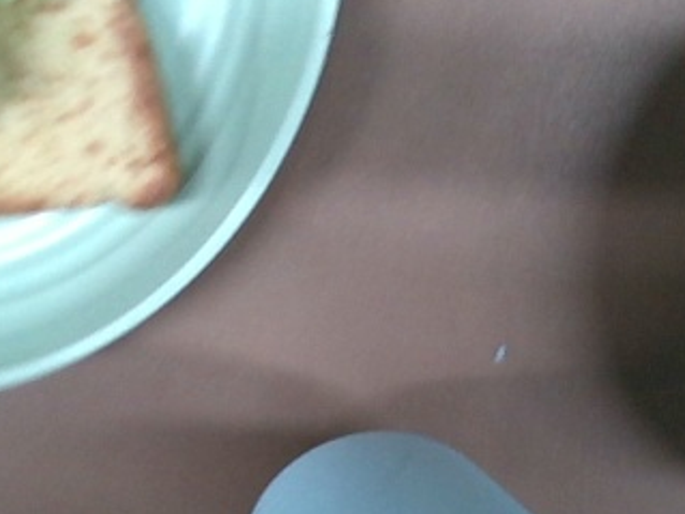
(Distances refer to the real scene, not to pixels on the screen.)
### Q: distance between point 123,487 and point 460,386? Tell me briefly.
A string stretched from point 123,487 to point 460,386 would measure 90mm.

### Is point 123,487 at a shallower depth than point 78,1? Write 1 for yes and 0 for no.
0

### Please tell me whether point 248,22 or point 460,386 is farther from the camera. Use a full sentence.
Of point 248,22 and point 460,386, the more distant from the viewpoint is point 460,386.

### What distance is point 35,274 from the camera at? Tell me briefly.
Point 35,274 is at a depth of 187mm.

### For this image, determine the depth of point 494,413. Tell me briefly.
Point 494,413 is at a depth of 210mm.

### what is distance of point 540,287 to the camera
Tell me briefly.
Point 540,287 appears at a camera distance of 204mm.

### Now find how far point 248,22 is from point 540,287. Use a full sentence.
A straight line from point 540,287 to point 248,22 would be 92mm long.

